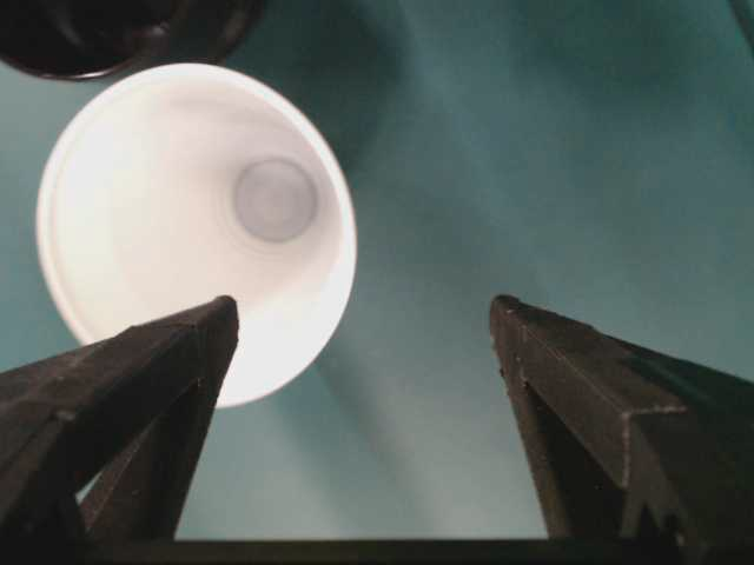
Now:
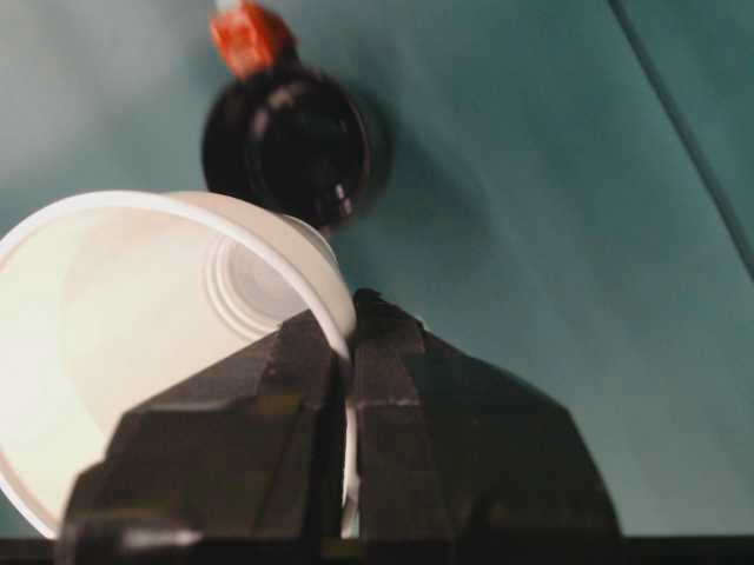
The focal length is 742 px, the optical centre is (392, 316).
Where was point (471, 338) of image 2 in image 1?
[384, 238]
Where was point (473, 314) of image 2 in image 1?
[386, 203]
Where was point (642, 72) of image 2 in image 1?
out of view
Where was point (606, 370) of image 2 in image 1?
[582, 287]
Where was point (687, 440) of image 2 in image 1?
hidden
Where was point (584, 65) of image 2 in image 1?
out of view
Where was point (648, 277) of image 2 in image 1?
[650, 146]
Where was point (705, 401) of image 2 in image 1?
[722, 334]
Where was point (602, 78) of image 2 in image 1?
out of view
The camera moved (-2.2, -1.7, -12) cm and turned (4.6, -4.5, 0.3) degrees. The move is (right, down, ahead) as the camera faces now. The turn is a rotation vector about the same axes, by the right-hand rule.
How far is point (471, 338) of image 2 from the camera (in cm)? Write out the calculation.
Match in image 1: (384, 238)
Lens distortion: small
Corrected for the turn = (384, 238) rotated by (-4.6, 4.5, -0.3) degrees = (442, 298)
Disparity in y = 298 - 338 = -40 px
Pixels from centre = 298 - 316 = -18 px
Depth = (focal length × move down - pixels from centre × move ahead) / disparity = (742 × (-1.7) - (-18) × (-12)) / (-40) = (-1261.4 - 216) / (-40) = -1477.4 / (-40) = 36.9 cm
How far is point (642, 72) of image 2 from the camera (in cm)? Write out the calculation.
Match in image 1: out of view, so can't triangulate
Depth ≈ 32.4 cm
